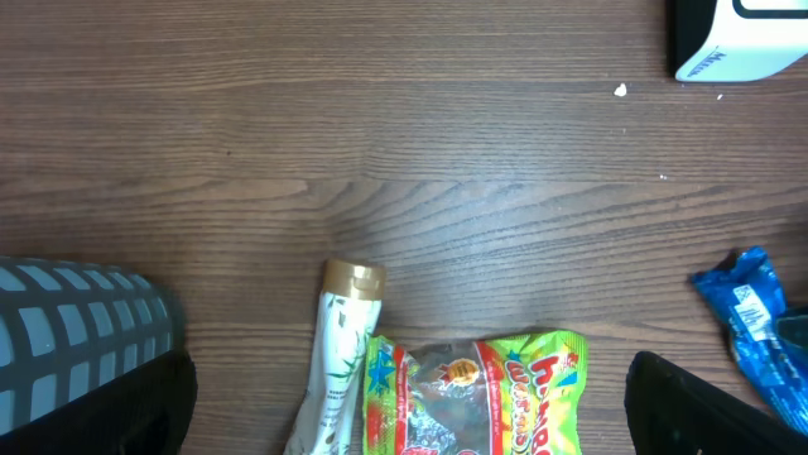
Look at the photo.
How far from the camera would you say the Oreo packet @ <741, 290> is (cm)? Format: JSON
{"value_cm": 32.9}
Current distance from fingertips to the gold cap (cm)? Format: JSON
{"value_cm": 21.1}
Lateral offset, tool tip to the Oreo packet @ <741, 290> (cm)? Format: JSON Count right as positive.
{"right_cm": 27.2}
